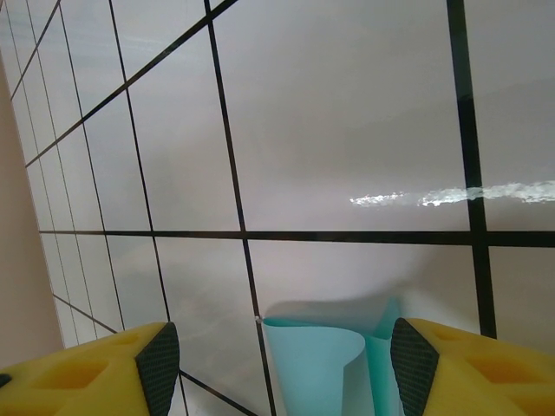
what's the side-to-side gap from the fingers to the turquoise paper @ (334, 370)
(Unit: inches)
right 0.8

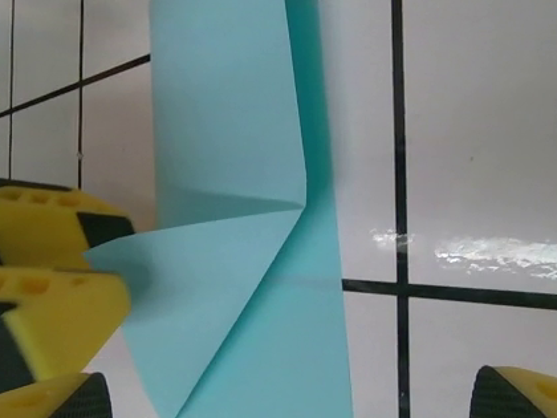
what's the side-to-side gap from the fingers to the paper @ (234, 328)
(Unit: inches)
left 0.8

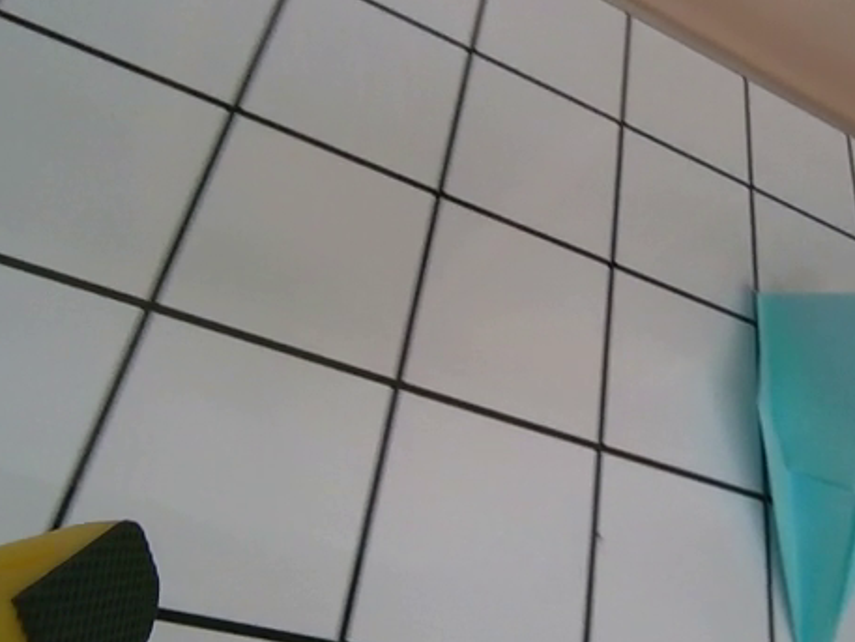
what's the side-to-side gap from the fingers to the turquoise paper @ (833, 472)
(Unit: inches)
right 6.4

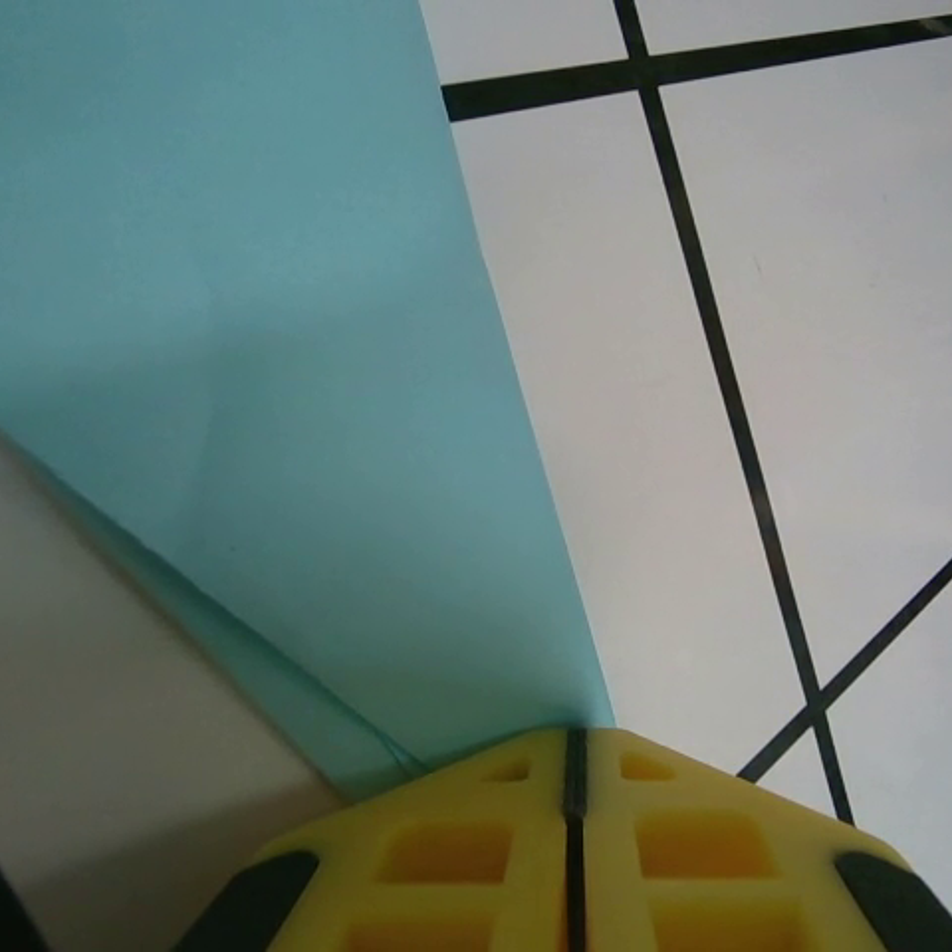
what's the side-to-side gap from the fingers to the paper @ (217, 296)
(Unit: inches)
left 1.3

